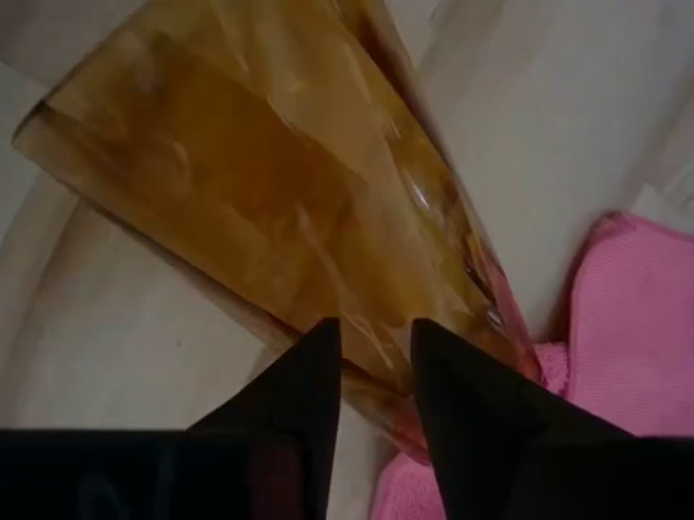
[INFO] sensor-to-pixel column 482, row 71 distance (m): 0.190
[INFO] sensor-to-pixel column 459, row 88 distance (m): 0.188
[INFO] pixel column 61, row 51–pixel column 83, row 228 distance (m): 0.053
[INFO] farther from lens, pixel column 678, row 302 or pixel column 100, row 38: pixel column 678, row 302
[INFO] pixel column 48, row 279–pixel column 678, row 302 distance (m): 0.294
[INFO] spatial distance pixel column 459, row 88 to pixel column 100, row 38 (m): 0.129
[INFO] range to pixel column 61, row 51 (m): 0.137
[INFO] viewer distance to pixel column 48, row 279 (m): 0.148
